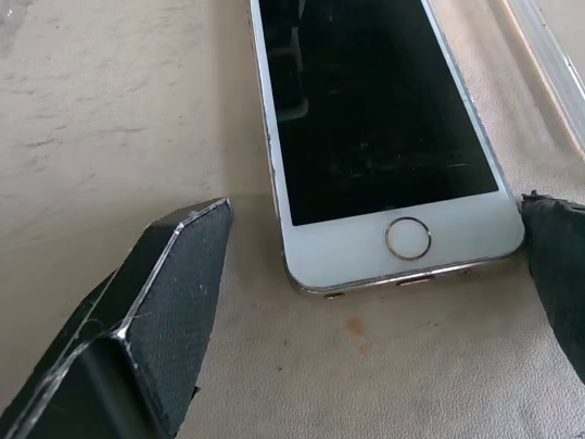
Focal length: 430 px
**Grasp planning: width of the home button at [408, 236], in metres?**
around 0.010 m

